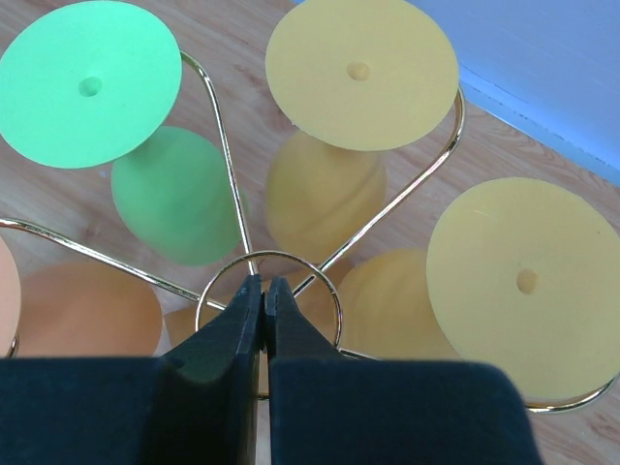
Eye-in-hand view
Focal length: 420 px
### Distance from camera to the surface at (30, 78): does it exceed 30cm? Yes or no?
No

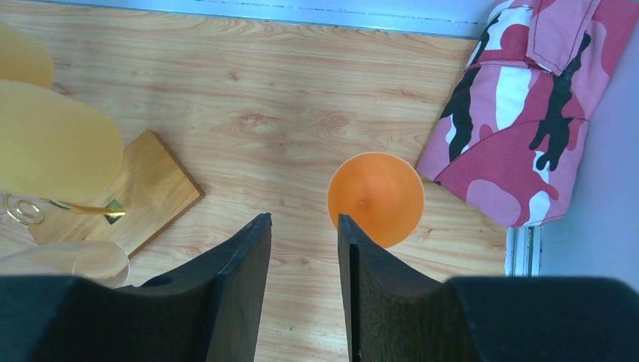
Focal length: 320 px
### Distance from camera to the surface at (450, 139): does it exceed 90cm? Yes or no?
No

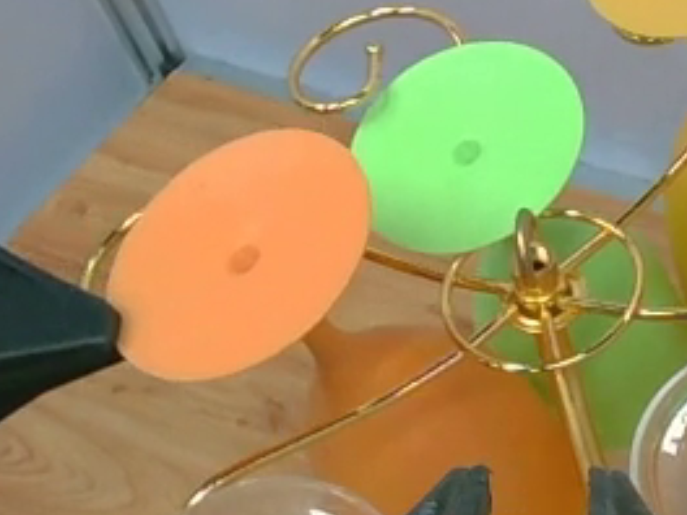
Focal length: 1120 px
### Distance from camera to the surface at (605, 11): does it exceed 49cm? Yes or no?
No

